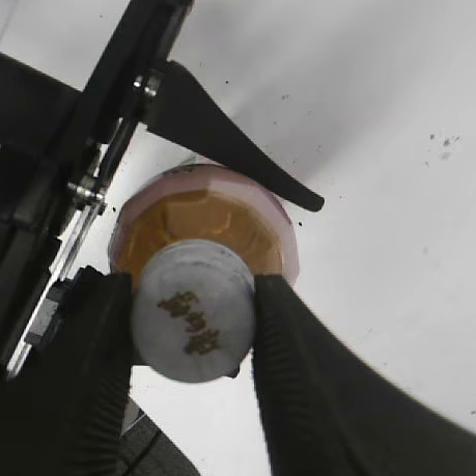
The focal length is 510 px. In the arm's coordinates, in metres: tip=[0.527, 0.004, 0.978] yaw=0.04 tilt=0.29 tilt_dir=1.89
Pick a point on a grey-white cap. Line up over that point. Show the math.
Grey-white cap: at (192, 315)
Where the gripper would land: (195, 314)
Offset right in the picture: about 0.000 m
Offset up in the picture: about 0.004 m
Picture right, in the arm's axes = (cos(yaw), sin(yaw)) = (cos(0.04), sin(0.04)) = (0.999, 0.040)
Picture up, in the arm's axes = (-sin(yaw), cos(yaw)) = (-0.040, 0.999)
Move = offset right * picture right + offset up * picture up = 0.000 * (0.999, 0.040) + 0.004 * (-0.040, 0.999) = (0.000, 0.004) m
New position = tip + move = (0.527, 0.004) + (0.000, 0.004) = (0.527, 0.008) m
Length of the move = sqrt(0.000^2 + 0.004^2) = 0.004 m
Lined up already (within 0.02 m)? 0.004 < 0.02, so yes
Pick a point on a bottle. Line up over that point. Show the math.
Bottle: at (203, 229)
Where the gripper would land: (195, 314)
Offset right in the picture: about 0.001 m
Offset up in the picture: about 0.015 m
Picture right, in the arm's axes = (cos(yaw), sin(yaw)) = (cos(0.04), sin(0.04)) = (0.999, 0.040)
Picture up, in the arm's axes = (-sin(yaw), cos(yaw)) = (-0.040, 0.999)
Move = offset right * picture right + offset up * picture up = 0.001 * (0.999, 0.040) + 0.015 * (-0.040, 0.999) = (0.000, 0.015) m
New position = tip + move = (0.527, 0.004) + (0.000, 0.015) = (0.527, 0.019) m
Length of the move = sqrt(0.000^2 + 0.015^2) = 0.015 m
Lined up already (within 0.02 m)? 0.015 < 0.02, so yes
